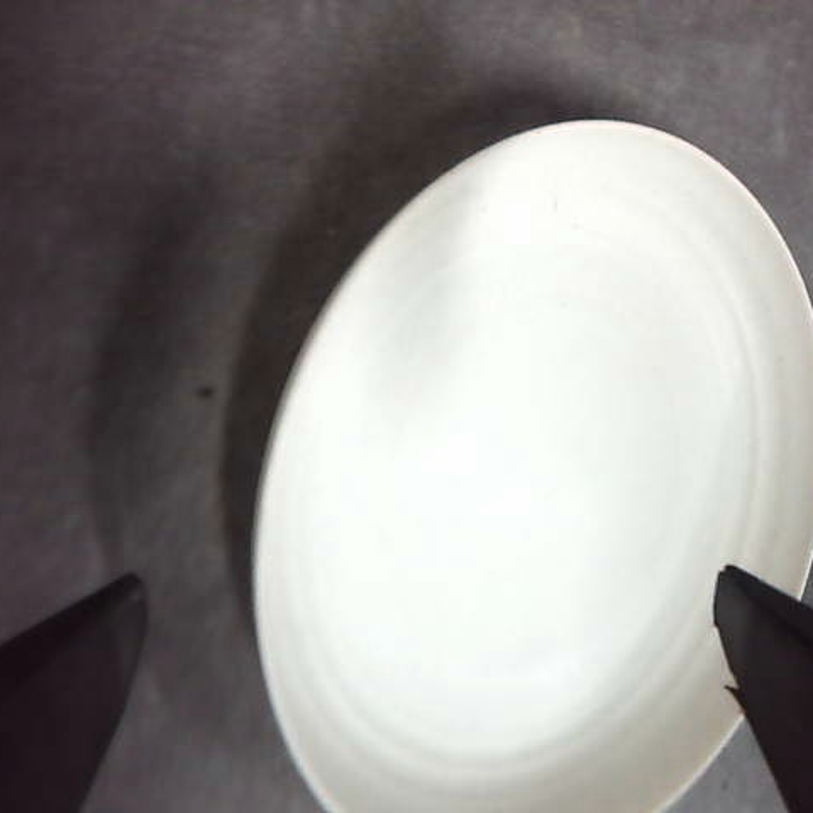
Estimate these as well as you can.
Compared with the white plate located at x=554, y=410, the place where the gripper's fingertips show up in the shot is lower.
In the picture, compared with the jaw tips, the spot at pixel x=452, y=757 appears lower.
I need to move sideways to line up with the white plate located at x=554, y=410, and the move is 3.6 centimetres to the right.
